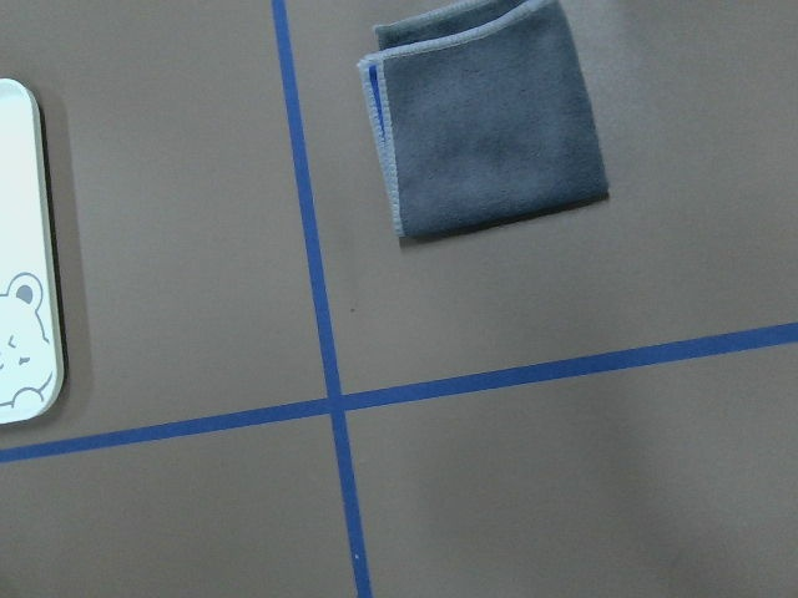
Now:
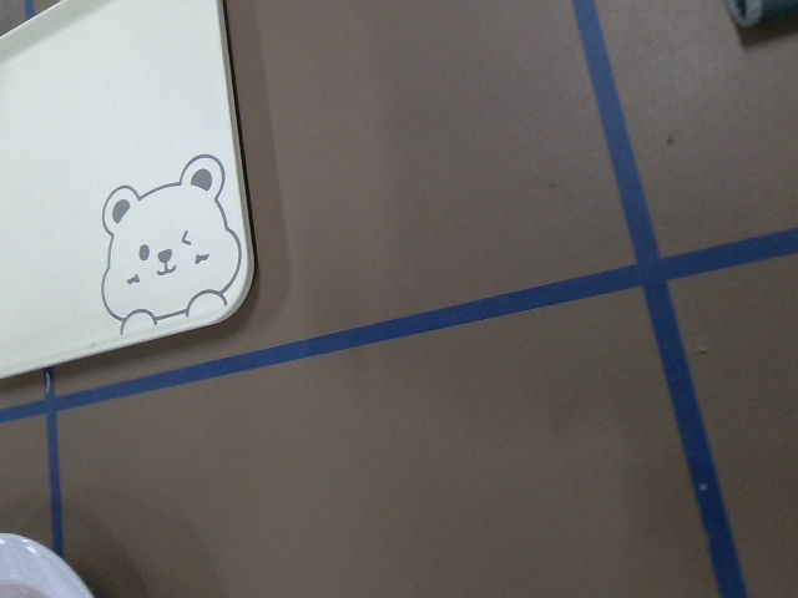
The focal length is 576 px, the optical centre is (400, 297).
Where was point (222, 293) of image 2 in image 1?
[40, 391]
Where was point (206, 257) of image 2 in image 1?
[27, 360]
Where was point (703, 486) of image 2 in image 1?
[357, 556]
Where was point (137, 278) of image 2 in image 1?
out of view
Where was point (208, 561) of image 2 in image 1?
out of view
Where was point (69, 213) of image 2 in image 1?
out of view
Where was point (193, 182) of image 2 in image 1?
[18, 295]
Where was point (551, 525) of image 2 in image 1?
[265, 581]
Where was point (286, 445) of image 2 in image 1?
[86, 516]
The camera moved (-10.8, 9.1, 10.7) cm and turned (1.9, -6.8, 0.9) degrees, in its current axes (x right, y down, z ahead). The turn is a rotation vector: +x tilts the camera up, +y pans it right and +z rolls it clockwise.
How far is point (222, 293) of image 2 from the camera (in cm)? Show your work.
Same point in image 1: (40, 391)
Lens distortion: small
Corrected for the turn = (40, 391) rotated by (-1.9, 6.8, -0.9) degrees = (129, 409)
Parallax in y = 409 - 293 = 116 px
Pixels from centre = 409 - 297 = 112 px
Depth = (focal length · move down - pixels from centre · move ahead) / parallax = (576 · 9.1 - 112 · 10.7) / 116 = (5241.6 - 1198.4) / 116 = 4043.2 / 116 = 34.9 cm
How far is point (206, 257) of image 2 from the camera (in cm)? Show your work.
Same point in image 1: (27, 360)
Lens distortion: small
Corrected for the turn = (27, 360) rotated by (-1.9, 6.8, -0.9) degrees = (117, 380)
Parallax in y = 380 - 257 = 123 px
Pixels from centre = 380 - 297 = 83 px
Depth = (focal length · move down - pixels from centre · move ahead) / parallax = (576 · 9.1 - 83 · 10.7) / 123 = (5241.6 - 888.1) / 123 = 4353.5 / 123 = 35.4 cm
